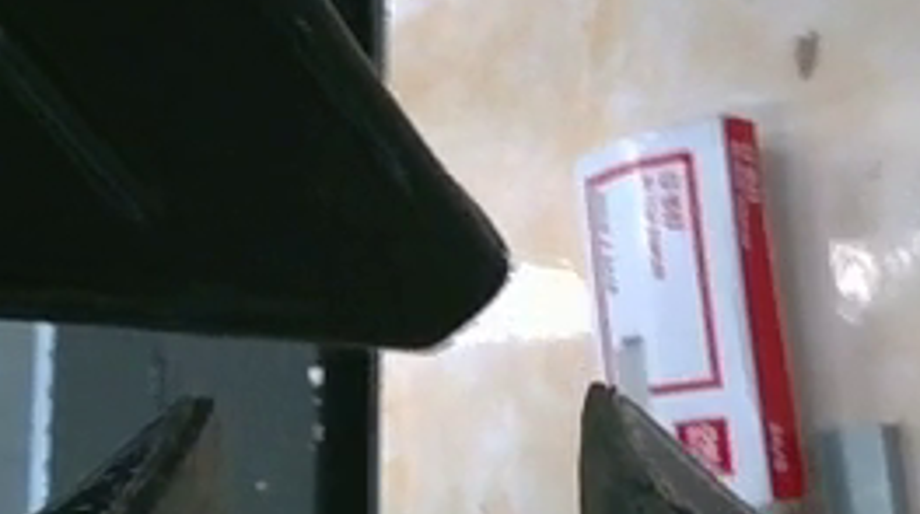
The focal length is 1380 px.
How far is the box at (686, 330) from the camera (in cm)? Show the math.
Physical span ≈ 3.4 cm
Endpoints: (601, 344), (781, 315)
Span in pixels = √((781 - 601)² + (344 - 315)²) = 182 px
Distance = focal length · physical span / span in pixels = 1380 · 3.4 / 182 = 25.8 cm
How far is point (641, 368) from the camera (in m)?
0.25
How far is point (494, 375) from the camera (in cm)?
30.0
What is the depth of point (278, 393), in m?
0.35
